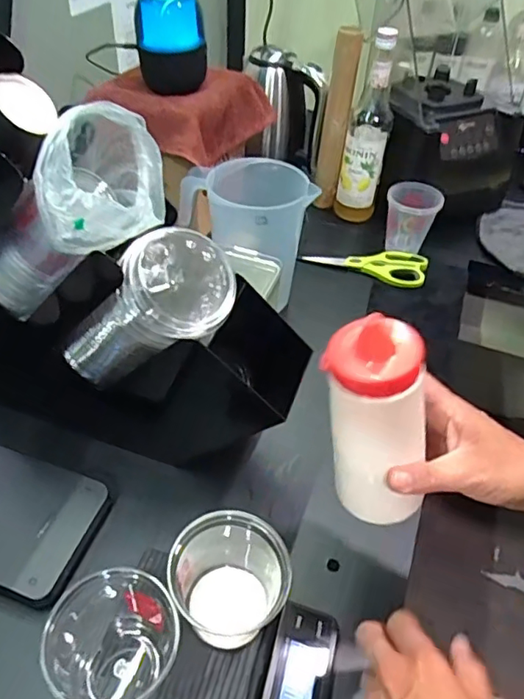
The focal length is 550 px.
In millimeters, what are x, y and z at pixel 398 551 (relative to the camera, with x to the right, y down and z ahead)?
(138, 205, 570)

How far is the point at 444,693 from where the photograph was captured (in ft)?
1.222

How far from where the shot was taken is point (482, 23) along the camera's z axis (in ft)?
3.525

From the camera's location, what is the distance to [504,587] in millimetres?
1499

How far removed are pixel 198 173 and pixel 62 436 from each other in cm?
37.7

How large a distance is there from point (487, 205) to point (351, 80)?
39.1 centimetres

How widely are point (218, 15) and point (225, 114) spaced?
1.548ft

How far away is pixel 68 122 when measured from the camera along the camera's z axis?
0.428 meters

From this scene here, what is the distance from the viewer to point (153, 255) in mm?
480

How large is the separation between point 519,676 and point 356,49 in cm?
143.3

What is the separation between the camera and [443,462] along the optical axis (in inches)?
15.91

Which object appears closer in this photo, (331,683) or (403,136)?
(331,683)

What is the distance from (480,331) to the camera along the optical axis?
1.144m

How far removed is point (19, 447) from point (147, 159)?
364 millimetres

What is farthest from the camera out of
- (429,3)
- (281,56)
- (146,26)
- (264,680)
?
(429,3)

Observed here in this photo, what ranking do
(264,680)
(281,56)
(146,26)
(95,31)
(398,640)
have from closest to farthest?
1. (398,640)
2. (264,680)
3. (146,26)
4. (95,31)
5. (281,56)

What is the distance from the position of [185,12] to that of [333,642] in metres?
0.755

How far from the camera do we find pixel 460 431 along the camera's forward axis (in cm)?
42.2

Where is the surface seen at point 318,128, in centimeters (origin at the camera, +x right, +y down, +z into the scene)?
(10.0, -39.4, 97.0)

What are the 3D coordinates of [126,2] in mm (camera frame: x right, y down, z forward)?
(-227, -581, 895)

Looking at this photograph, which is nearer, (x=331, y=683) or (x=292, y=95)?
(x=331, y=683)

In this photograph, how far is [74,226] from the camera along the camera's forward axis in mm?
435

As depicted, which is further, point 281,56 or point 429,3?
point 429,3
